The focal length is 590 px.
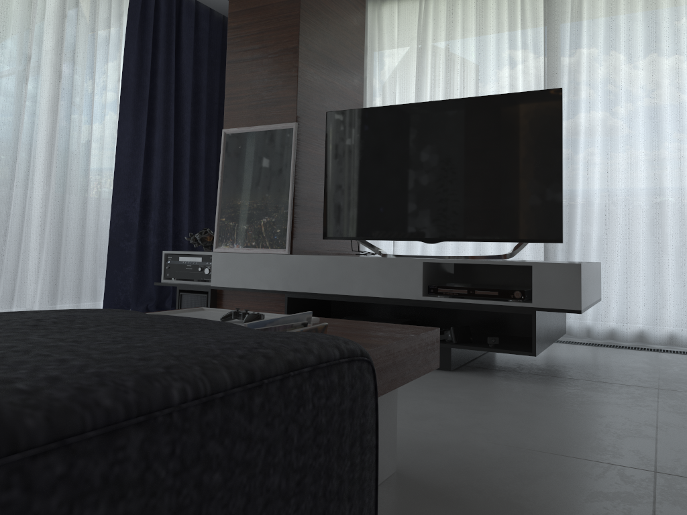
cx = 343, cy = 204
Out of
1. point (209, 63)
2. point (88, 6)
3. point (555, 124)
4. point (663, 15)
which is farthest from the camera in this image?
point (209, 63)

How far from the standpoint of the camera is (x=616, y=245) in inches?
147

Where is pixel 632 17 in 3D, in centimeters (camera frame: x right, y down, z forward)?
(185, -120, 379)

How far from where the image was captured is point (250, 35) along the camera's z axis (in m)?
3.36

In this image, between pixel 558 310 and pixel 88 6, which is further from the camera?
pixel 88 6

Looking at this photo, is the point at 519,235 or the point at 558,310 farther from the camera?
the point at 519,235

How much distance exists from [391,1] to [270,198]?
7.48 feet

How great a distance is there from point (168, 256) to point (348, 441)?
3501 millimetres

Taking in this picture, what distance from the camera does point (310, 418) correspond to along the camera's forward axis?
19cm

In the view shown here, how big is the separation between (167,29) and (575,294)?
365 cm

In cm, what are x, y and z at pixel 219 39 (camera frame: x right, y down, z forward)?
(-107, -144, 514)

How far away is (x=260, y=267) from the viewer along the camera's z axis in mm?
3136

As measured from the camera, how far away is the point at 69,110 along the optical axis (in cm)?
386

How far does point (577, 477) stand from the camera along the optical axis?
1.43m

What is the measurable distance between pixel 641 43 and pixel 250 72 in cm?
249

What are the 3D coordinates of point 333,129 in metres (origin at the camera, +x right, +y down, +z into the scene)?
(-0.05, -0.41, 3.23)

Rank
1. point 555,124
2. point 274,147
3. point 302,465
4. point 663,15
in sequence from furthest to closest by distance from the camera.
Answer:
point 663,15, point 274,147, point 555,124, point 302,465

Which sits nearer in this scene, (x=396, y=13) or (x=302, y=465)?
(x=302, y=465)

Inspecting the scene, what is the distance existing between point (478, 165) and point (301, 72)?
3.60 feet

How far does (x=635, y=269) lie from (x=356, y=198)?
188 centimetres

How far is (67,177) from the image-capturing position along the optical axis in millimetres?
3838

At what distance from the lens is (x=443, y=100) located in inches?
116

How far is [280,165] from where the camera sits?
125 inches
